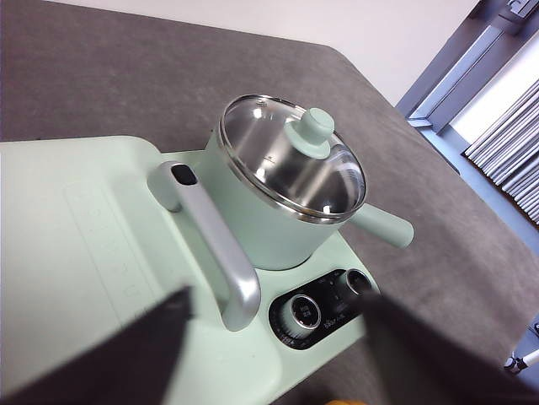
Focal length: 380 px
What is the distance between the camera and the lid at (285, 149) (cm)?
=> 33.9 cm
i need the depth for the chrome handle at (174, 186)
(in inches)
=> 11.4 in
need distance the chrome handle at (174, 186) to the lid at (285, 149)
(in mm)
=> 104 mm
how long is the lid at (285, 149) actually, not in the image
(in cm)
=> 15.1 cm
